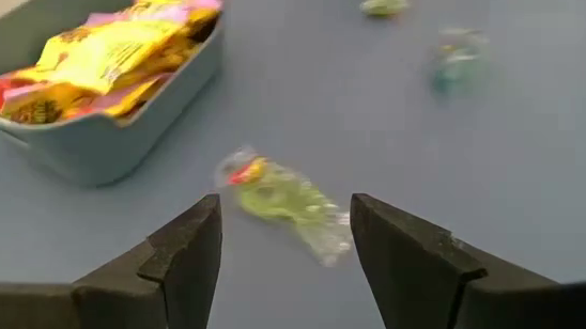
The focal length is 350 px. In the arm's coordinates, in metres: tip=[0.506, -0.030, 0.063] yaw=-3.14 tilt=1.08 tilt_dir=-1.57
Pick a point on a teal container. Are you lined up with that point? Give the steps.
Teal container: at (92, 150)
Spot straight below the gripper: (277, 286)
Gap right in the image ≈ -0.086 m
Gap up in the image ≈ 0.052 m
Image right, in the arm's axes = (cos(yaw), sin(yaw)) = (cos(-3.14), sin(-3.14)) = (-1.000, -0.002)
Image up, in the arm's axes = (-sin(yaw), cos(yaw)) = (0.002, -1.000)
Move = gap right × image right + gap up × image up = -0.086 × (-1.000, -0.002) + 0.052 × (0.002, -1.000) = (0.086, -0.052) m
Goal = tip + move = (0.506, -0.030) + (0.086, -0.052) = (0.592, -0.082) m
Length of the move = √(0.086² + (-0.052)²) = 0.100 m
Lined up (within 0.02 m)? 0.100 ≥ 0.02, so no
